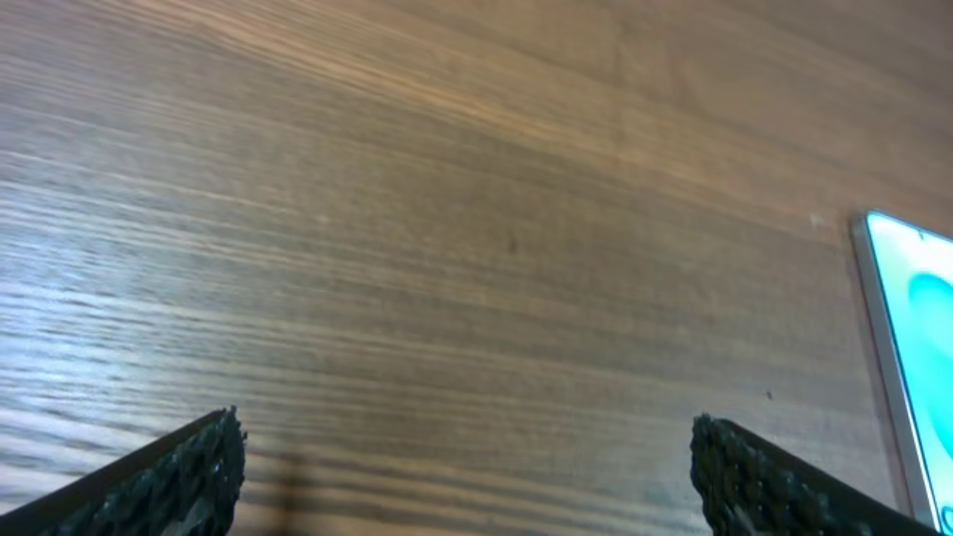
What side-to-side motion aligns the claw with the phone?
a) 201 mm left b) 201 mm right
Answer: b) 201 mm right
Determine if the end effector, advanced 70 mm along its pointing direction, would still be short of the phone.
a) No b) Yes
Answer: b) Yes
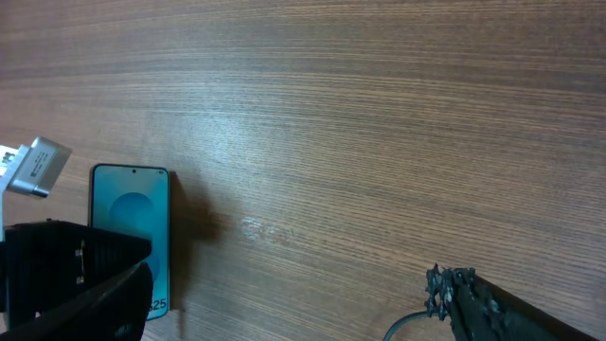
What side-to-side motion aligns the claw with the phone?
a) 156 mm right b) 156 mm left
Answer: b) 156 mm left
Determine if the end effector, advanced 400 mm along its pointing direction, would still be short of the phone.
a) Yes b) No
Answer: b) No
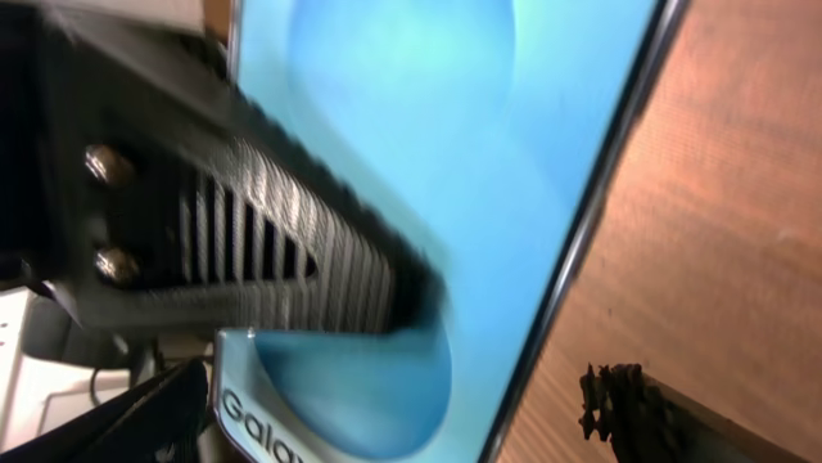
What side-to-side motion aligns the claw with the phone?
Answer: 8 mm right
